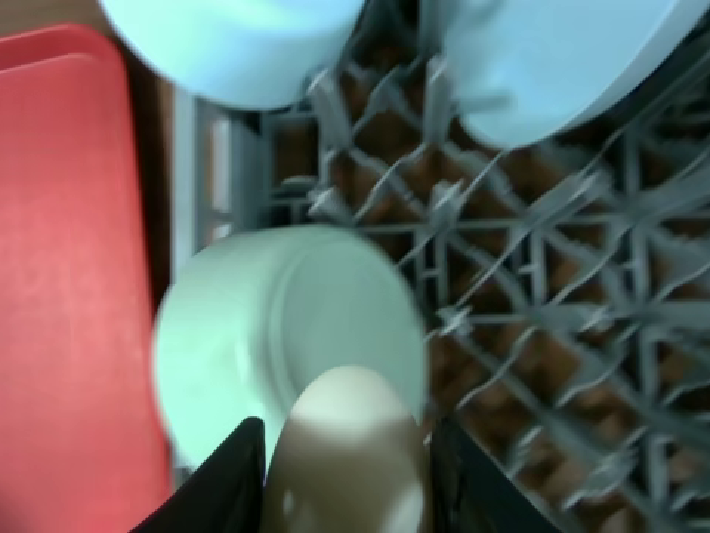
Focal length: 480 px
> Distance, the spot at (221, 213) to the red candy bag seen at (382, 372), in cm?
I'd need a view that shows the red candy bag, and this one doesn't.
> So how far away from us is the pale-blue bowl seen at (234, 43) in this picture, in cm?
18.2 cm
> The spot at (533, 55) is how far from the spot at (222, 28), in cm?
12.0 cm
> Need depth of the spot at (422, 296) from the camera. [cm]
26.7 cm
> Where in the image do you see a mint-green bowl, and how far from the camera (in cm)?
(266, 348), 15.4 cm
